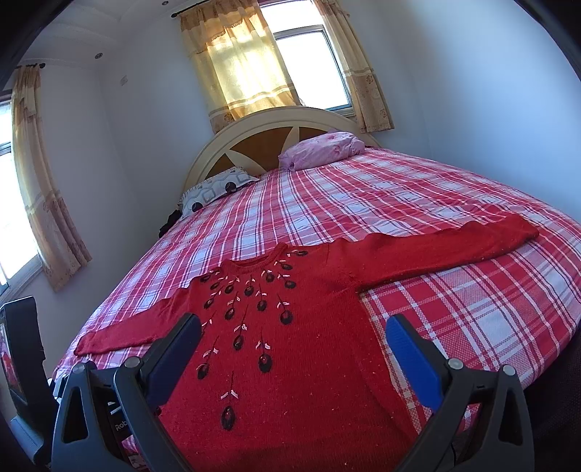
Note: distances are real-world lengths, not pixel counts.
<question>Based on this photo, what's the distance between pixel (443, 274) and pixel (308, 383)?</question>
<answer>0.8 ft</answer>
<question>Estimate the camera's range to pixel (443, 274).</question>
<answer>0.9 ft</answer>
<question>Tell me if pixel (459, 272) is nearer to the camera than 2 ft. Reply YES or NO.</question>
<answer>YES</answer>
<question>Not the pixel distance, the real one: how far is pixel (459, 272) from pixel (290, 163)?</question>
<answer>4.6 ft</answer>
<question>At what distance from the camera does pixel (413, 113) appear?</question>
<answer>5.3 ft</answer>
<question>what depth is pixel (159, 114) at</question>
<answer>5.1 ft</answer>
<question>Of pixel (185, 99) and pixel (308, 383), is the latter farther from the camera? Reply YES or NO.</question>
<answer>NO</answer>
